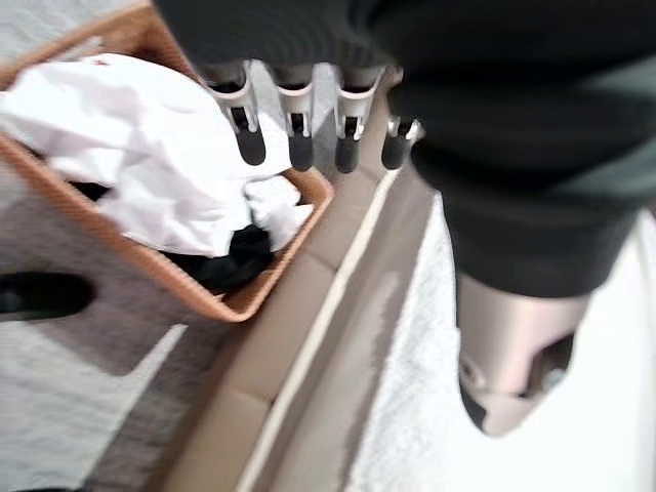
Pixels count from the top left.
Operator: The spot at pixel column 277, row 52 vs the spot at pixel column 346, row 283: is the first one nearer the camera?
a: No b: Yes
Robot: b
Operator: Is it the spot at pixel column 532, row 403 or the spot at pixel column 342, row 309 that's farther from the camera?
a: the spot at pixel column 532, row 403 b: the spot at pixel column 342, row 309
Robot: b
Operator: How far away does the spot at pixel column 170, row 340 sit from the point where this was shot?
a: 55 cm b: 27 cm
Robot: a
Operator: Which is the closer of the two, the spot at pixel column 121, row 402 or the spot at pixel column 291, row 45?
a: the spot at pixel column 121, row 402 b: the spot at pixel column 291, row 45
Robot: b
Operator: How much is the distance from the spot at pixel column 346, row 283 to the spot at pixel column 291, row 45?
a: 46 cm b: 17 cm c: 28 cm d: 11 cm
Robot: a
